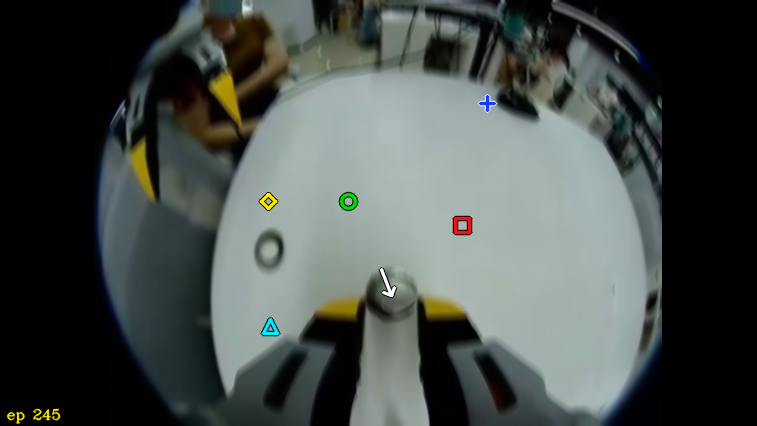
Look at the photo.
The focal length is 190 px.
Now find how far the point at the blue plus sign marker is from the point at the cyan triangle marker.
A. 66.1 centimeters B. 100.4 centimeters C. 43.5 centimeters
C
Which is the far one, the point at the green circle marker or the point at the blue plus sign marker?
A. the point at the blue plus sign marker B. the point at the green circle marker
A
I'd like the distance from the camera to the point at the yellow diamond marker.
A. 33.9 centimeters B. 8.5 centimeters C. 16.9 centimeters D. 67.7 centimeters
C
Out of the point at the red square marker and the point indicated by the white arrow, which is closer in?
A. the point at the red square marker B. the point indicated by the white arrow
B
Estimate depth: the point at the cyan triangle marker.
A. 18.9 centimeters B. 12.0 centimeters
B
